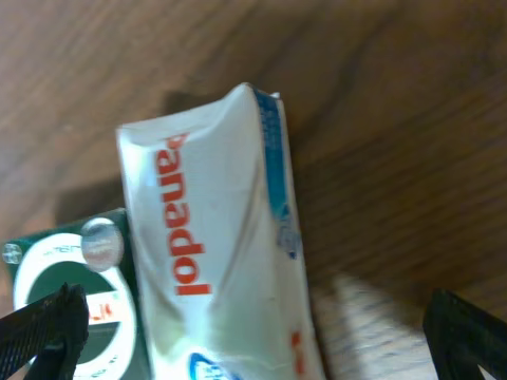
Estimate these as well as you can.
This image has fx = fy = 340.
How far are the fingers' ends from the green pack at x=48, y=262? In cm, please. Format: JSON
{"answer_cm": 7.8}
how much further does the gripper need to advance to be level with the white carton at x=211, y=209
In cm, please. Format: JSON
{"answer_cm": 1.2}
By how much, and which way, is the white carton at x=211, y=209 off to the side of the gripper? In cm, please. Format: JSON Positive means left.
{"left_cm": 1.2}
